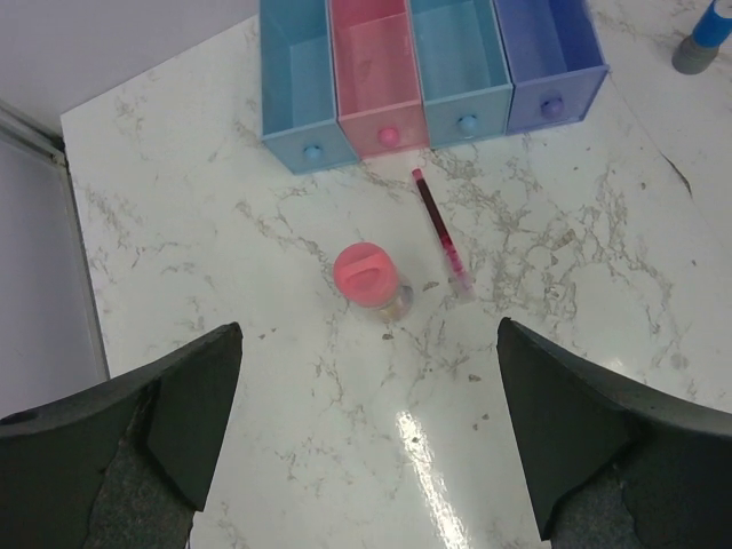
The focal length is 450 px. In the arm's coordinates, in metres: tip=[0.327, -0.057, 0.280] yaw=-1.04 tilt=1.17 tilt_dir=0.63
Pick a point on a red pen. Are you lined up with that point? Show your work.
Red pen: pixel (453, 260)
Going straight down, the gripper lands at: (437, 377)
Offset right in the image ≈ 0.020 m
Offset up in the image ≈ 0.104 m
Image right, in the arm's axes = (cos(yaw), sin(yaw)) = (cos(-1.04), sin(-1.04)) = (0.506, -0.862)
Image up, in the arm's axes = (-sin(yaw), cos(yaw)) = (0.862, 0.506)
Move = offset right · image right + offset up · image up = 0.020 · (0.506, -0.862) + 0.104 · (0.862, 0.506) = (0.100, 0.035) m
New position = tip + move = (0.327, -0.057) + (0.100, 0.035) = (0.427, -0.022) m
Distance to move = √(0.100² + 0.035²) = 0.106 m
Lined up (within 0.02 m)? 0.106 ≥ 0.02, so no
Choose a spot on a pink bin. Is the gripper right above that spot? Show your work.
Pink bin: pixel (378, 82)
Going straight down, the gripper lands at: (437, 377)
Offset right in the image ≈ -0.048 m
Offset up in the image ≈ 0.308 m
Image right, in the arm's axes = (cos(yaw), sin(yaw)) = (cos(-1.04), sin(-1.04)) = (0.506, -0.862)
Image up, in the arm's axes = (-sin(yaw), cos(yaw)) = (0.862, 0.506)
Move = offset right · image right + offset up · image up = -0.048 · (0.506, -0.862) + 0.308 · (0.862, 0.506) = (0.241, 0.197) m
New position = tip + move = (0.327, -0.057) + (0.241, 0.197) = (0.568, 0.140) m
Distance to move = √(0.241² + 0.197²) = 0.311 m
Lined up (within 0.02 m)? 0.311 ≥ 0.02, so no
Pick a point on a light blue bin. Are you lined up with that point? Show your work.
Light blue bin: pixel (463, 69)
Going straight down, the gripper lands at: (437, 377)
Offset right in the image ≈ 0.042 m
Offset up in the image ≈ 0.308 m
Image right, in the arm's axes = (cos(yaw), sin(yaw)) = (cos(-1.04), sin(-1.04)) = (0.506, -0.862)
Image up, in the arm's axes = (-sin(yaw), cos(yaw)) = (0.862, 0.506)
Move = offset right · image right + offset up · image up = 0.042 · (0.506, -0.862) + 0.308 · (0.862, 0.506) = (0.287, 0.120) m
New position = tip + move = (0.327, -0.057) + (0.287, 0.120) = (0.614, 0.063) m
Distance to move = √(0.287² + 0.120²) = 0.311 m
Lined up (within 0.02 m)? 0.311 ≥ 0.02, so no
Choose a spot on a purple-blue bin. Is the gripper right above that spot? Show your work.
Purple-blue bin: pixel (542, 79)
Going straight down, the gripper lands at: (437, 377)
Offset right in the image ≈ 0.102 m
Offset up in the image ≈ 0.230 m
Image right, in the arm's axes = (cos(yaw), sin(yaw)) = (cos(-1.04), sin(-1.04)) = (0.506, -0.862)
Image up, in the arm's axes = (-sin(yaw), cos(yaw)) = (0.862, 0.506)
Move = offset right · image right + offset up · image up = 0.102 · (0.506, -0.862) + 0.230 · (0.862, 0.506) = (0.250, 0.028) m
New position = tip + move = (0.327, -0.057) + (0.250, 0.028) = (0.577, -0.029) m
Distance to move = √(0.250² + 0.028²) = 0.252 m
Lined up (within 0.02 m)? 0.252 ≥ 0.02, so no
